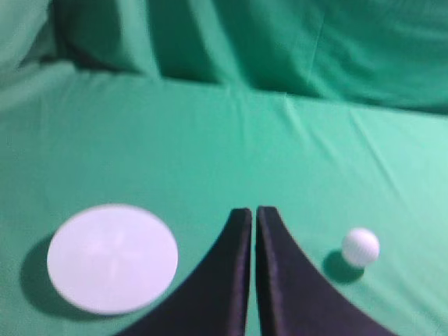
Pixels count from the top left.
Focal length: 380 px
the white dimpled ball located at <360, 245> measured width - 1.5in
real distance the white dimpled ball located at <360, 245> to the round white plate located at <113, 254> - 9.8in
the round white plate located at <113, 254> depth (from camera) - 14.6in
